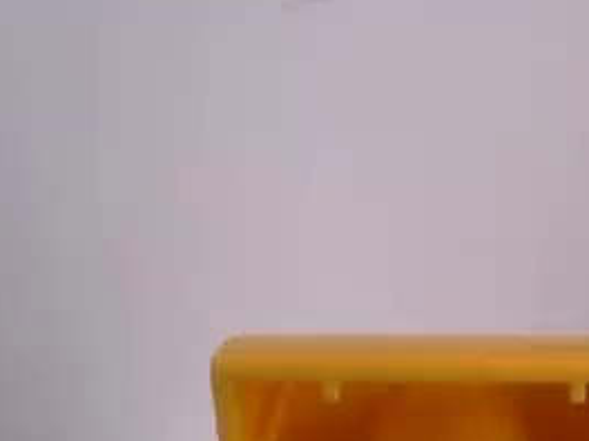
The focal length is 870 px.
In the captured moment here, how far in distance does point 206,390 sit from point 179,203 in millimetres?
58

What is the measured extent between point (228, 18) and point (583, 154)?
14.0 cm

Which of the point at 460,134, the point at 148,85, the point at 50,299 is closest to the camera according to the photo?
the point at 50,299

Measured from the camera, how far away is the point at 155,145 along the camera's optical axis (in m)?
0.283

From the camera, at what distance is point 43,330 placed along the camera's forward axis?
258 millimetres

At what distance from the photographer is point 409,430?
0.222ft

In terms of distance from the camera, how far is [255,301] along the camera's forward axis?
0.278m

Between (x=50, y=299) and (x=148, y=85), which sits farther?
(x=148, y=85)

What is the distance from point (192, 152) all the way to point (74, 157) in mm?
35

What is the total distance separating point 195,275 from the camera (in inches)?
10.83

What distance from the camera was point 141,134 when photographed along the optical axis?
0.926 feet

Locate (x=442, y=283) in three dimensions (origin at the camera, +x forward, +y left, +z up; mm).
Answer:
(298, -51, -22)

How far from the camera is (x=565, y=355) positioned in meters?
0.061

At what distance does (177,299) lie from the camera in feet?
0.890

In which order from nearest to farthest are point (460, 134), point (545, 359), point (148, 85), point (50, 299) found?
point (545, 359) < point (50, 299) < point (148, 85) < point (460, 134)

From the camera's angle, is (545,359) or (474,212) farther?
(474,212)

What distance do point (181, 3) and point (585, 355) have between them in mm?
256

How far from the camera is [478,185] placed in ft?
1.027

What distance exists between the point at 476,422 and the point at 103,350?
20.7 centimetres

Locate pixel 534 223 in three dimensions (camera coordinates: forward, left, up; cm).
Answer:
(31.6, -8.8, -0.1)

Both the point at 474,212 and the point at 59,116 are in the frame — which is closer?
the point at 59,116

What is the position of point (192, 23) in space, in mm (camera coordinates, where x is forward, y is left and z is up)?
(297, 31, 61)
